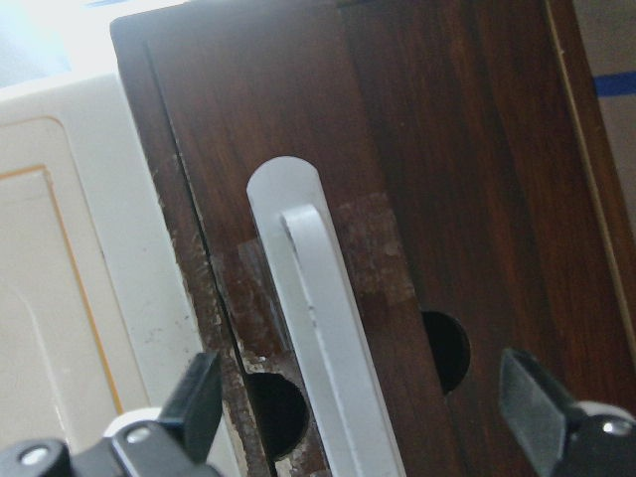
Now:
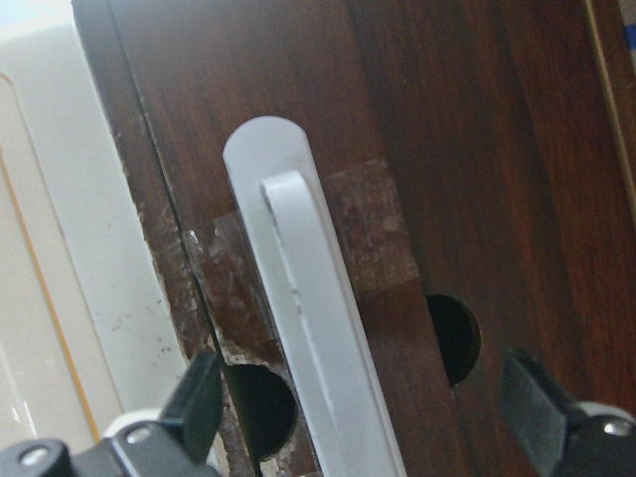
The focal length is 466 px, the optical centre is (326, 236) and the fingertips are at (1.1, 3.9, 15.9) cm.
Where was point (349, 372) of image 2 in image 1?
[357, 378]
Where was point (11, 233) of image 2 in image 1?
[59, 256]
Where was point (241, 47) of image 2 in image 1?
[262, 97]
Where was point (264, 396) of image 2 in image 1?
[279, 401]
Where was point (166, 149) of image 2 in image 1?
[197, 184]
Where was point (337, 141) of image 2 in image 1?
[344, 177]
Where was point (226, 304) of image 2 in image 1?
[247, 319]
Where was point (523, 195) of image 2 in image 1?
[506, 223]
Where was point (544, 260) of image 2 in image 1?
[525, 281]
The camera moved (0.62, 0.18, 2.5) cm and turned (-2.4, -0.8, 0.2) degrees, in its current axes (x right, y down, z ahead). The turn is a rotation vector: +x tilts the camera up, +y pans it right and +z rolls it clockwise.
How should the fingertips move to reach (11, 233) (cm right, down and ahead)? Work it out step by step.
Match in image 1: (59, 256)
Lens distortion: small
Without the rotation = (59, 256) rotated by (2.4, 0.8, -0.2) degrees = (68, 237)
Parallax in x = 68 - 11 = 57 px
Pixels from centre = 68 - 326 = -258 px
Depth = (focal length · move right - pixels from centre · move ahead) / parallax = (466 · 0.62 - (-258) · 2.5) / 57 = (288.92 - (-645)) / 57 = 933.92 / 57 = 16.4 cm
Right of the camera = (x - centre x) · depth / focal length = (11 - 326) · 16.4 / 466 = -11.1 cm
Down from the camera = (y - centre y) · depth / focal length = (233 - 236) · 16.4 / 466 = -0.1 cm
Offset = (right, down, depth) - fingertips = (-11.1, -0.1, 16.4) - (1.1, 3.9, 15.9) = (-12.2, -4.0, 0.5) cm
Between the fingers? no
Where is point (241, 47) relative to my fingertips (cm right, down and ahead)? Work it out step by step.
Match in image 1: (262, 97)
Lens distortion: small
Without the rotation = (262, 97) rotated by (2.4, 0.8, -0.2) degrees = (267, 76)
Parallax in y = 76 - 47 = 29 px
Pixels from centre = 76 - 236 = -160 px
Depth = (focal length · move down - pixels from centre · move ahead) / parallax = (466 · 0.18 - (-160) · 2.5) / 29 = (83.88 - (-400)) / 29 = 483.88 / 29 = 16.7 cm
Right of the camera = (x - centre x) · depth / focal length = (241 - 326) · 16.7 / 466 = -3.0 cm
Down from the camera = (y - centre y) · depth / focal length = (47 - 236) · 16.7 / 466 = -6.8 cm
Offset = (right, down, depth) - fingertips = (-3.0, -6.8, 16.7) - (1.1, 3.9, 15.9) = (-4.1, -10.7, 0.8) cm
Between the fingers? no
